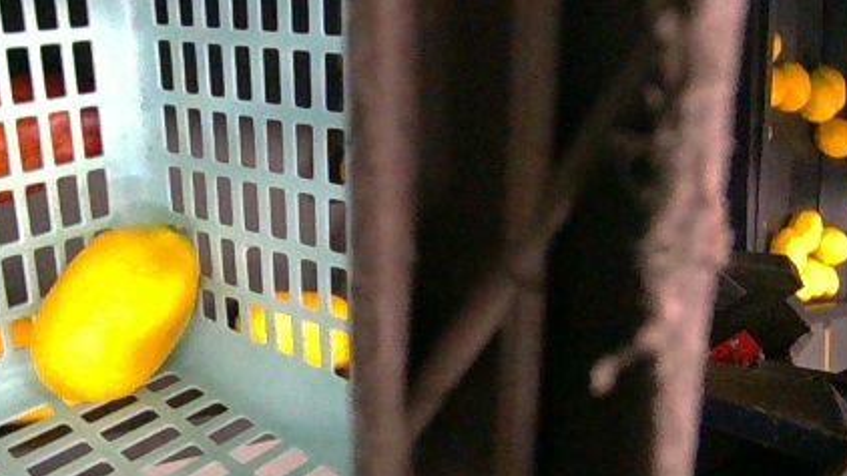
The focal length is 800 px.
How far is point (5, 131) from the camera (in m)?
0.307
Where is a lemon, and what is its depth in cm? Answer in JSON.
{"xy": [115, 314], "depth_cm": 31.8}
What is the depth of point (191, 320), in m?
0.360
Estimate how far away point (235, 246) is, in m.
0.332
